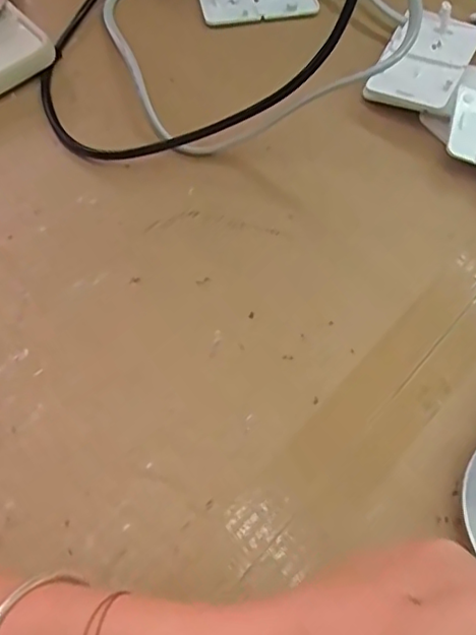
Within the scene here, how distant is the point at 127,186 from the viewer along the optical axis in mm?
369

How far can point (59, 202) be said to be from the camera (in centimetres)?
36.2

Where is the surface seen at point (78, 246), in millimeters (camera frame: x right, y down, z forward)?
(-90, -41, 351)

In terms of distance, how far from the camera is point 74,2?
1.538 ft

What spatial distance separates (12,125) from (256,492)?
0.274 m

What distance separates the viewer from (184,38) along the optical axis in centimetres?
43.6

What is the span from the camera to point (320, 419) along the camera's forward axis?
30.8 cm

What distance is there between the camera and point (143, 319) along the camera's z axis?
0.332 meters

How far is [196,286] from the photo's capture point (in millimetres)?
340

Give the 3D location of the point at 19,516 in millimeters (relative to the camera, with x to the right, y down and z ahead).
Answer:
(-97, 88, 290)

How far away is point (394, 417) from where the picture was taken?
30.7cm

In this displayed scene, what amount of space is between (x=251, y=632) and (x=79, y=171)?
0.274 metres

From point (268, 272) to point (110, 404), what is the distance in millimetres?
110

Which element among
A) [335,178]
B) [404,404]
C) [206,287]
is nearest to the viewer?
[404,404]

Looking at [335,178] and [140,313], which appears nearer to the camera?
[140,313]

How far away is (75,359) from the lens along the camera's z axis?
32.1cm

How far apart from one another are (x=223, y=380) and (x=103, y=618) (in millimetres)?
131

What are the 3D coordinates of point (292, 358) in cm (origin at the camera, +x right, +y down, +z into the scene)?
(2.9, 2.1, 32.2)

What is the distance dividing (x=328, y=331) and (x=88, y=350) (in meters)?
0.125

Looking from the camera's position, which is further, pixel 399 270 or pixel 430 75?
pixel 430 75

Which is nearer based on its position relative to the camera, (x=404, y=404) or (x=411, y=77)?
(x=404, y=404)

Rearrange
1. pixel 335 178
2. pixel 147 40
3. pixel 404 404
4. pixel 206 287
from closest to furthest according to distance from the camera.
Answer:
pixel 404 404 → pixel 206 287 → pixel 335 178 → pixel 147 40

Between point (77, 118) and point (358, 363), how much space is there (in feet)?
0.805
